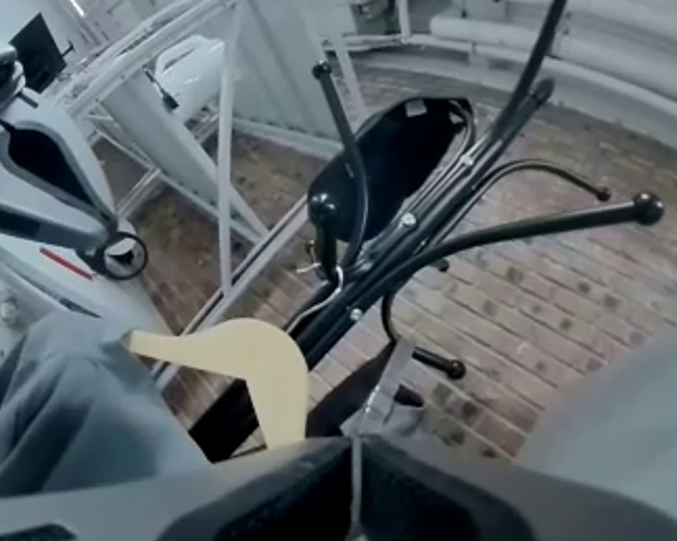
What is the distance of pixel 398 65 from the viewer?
1.385 meters

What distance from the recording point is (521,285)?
0.721 metres

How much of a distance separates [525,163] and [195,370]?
3.136 feet

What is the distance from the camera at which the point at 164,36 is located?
1.488 ft

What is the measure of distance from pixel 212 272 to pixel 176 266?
0.199 metres

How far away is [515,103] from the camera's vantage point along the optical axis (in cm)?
28.7

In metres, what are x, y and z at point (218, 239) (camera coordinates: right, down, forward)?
(-0.451, -0.118, 1.150)

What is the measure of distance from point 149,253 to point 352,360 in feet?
3.311

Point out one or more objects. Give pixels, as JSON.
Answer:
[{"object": "hanger", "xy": [245, 368]}]

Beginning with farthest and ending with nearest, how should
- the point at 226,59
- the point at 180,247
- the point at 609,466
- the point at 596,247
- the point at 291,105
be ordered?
1. the point at 180,247
2. the point at 291,105
3. the point at 596,247
4. the point at 226,59
5. the point at 609,466

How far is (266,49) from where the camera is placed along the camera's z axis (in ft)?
2.787

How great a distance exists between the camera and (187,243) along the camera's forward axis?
1.200 meters

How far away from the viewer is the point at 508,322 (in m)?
0.690

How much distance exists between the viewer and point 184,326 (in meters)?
0.987

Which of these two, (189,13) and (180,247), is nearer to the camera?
(189,13)

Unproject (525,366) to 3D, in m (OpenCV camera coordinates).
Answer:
(0.422, 0.219, 0.630)

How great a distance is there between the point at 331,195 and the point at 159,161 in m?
1.176

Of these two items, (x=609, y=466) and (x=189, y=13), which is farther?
(x=189, y=13)
